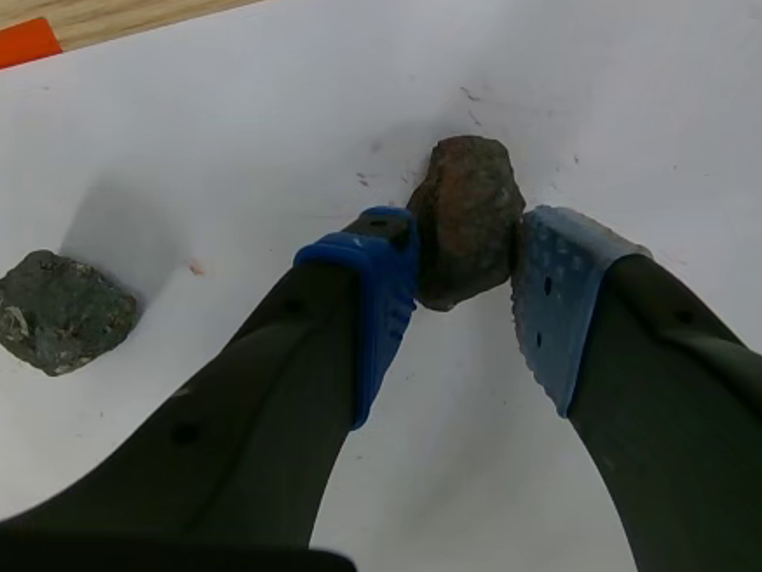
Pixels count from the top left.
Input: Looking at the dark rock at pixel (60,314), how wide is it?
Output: 2.3 centimetres
